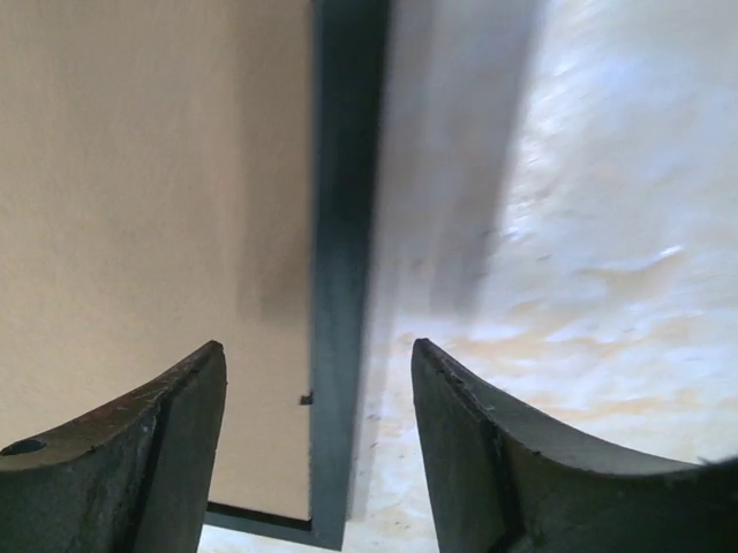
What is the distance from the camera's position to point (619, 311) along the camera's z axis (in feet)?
0.504

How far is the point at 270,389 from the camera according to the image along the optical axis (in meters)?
0.196

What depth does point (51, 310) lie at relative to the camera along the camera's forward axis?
0.183m

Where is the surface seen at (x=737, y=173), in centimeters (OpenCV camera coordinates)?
(8.8, -2.5, 12.5)

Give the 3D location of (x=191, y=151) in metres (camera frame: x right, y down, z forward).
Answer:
(-0.050, -0.035, 0.137)

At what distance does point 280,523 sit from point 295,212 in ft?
0.565

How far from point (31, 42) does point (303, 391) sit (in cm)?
14.2

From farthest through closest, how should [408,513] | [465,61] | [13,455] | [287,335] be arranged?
[408,513] > [287,335] > [465,61] > [13,455]

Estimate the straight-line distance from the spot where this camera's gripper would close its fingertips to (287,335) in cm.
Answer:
3.1

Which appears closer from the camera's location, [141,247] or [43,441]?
[43,441]

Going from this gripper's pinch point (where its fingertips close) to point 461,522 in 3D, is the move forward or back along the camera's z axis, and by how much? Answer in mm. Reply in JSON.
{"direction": "back", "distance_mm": 54}

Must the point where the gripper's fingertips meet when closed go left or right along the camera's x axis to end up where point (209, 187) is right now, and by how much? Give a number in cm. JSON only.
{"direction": "left", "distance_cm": 3.1}

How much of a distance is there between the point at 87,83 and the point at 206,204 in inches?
1.75

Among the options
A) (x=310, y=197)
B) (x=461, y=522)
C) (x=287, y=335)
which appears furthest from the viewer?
(x=287, y=335)

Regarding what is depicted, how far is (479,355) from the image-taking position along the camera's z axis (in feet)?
0.561

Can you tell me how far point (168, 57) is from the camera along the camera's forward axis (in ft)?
0.398

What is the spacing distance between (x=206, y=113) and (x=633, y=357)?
0.148 metres

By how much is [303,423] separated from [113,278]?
9.5 centimetres

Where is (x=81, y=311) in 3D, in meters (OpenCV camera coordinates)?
(-0.110, 0.013, 0.182)

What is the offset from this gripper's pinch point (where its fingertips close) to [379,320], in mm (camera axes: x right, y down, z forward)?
(19, -7, 19)

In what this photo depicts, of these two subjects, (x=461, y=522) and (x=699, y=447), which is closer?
(x=461, y=522)

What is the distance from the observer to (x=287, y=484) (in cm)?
23.6

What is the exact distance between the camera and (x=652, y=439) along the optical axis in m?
0.186

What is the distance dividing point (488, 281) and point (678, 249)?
5.0 centimetres

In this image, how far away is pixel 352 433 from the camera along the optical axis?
0.659 ft

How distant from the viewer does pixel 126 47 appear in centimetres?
12.1

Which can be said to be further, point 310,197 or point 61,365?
point 61,365
